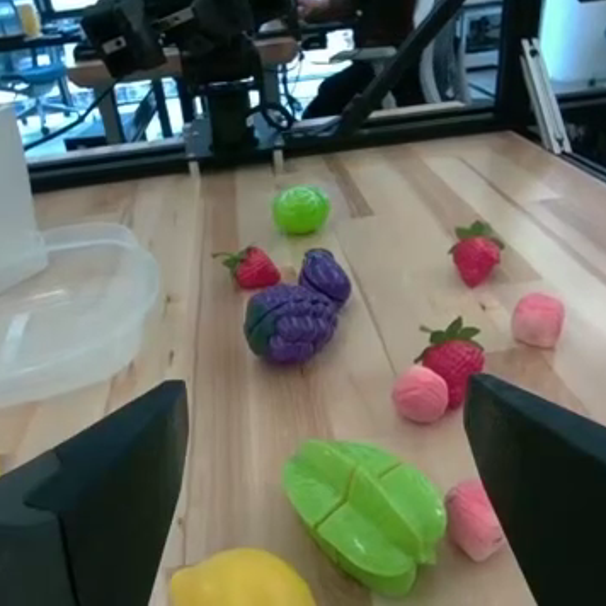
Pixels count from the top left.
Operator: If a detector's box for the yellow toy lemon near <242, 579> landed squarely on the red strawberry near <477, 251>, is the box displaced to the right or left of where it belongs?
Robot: right
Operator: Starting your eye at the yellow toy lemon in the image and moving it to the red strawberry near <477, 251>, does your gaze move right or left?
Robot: right
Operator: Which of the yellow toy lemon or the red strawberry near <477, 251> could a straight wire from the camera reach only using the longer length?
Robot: the red strawberry
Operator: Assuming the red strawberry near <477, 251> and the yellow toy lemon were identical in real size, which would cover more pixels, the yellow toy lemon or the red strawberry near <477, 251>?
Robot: the yellow toy lemon
